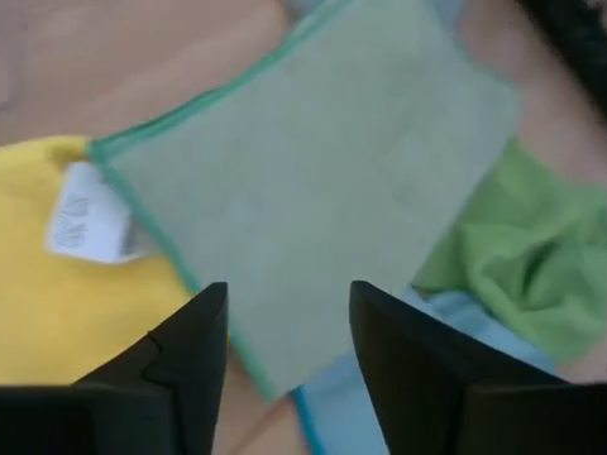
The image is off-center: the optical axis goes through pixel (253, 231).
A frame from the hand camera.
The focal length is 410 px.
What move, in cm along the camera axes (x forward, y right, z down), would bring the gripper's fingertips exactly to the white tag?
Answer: (9.6, -9.2, -2.3)
